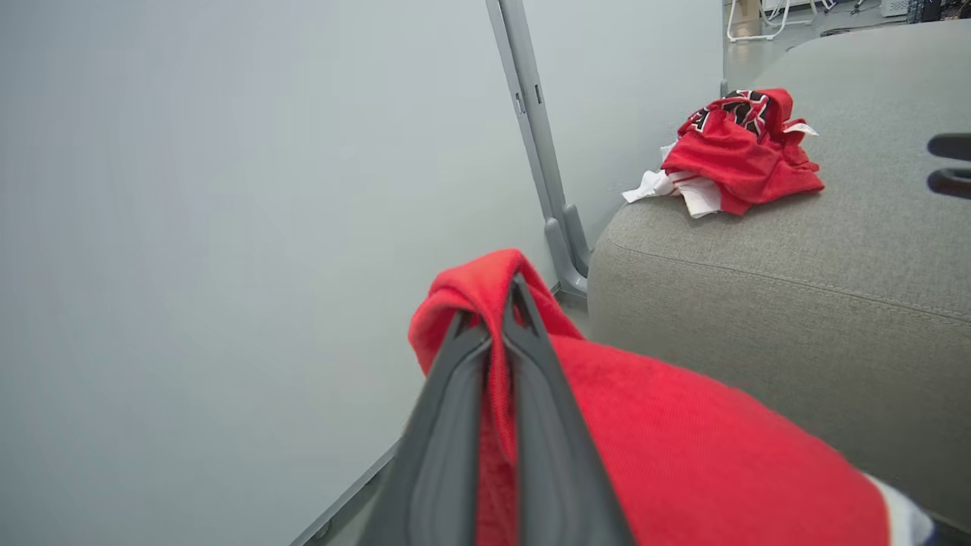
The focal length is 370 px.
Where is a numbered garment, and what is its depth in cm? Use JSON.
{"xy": [740, 152], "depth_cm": 38.2}
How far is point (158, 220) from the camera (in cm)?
37.5
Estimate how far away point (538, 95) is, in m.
0.718
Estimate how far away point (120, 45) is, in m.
0.325
